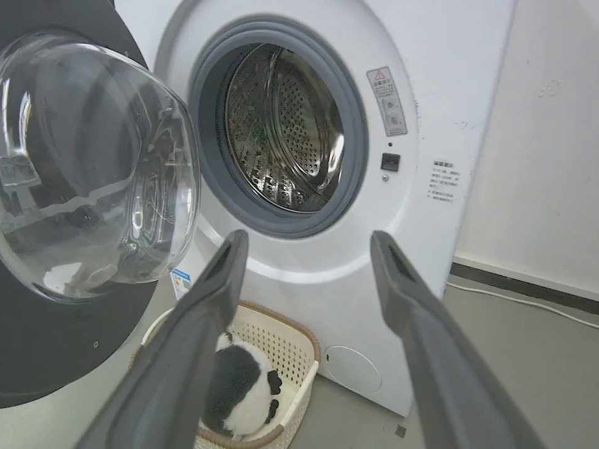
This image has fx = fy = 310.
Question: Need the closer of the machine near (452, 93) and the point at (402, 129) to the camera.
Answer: The machine near (452, 93).

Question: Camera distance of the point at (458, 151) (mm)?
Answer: About 327mm.

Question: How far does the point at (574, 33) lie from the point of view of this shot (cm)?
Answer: About 59.5cm.

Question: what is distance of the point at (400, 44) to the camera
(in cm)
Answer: About 31.6cm.

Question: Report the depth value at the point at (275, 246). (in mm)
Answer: About 558mm.

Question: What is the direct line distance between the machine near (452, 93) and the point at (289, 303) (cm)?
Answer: About 42.1cm.

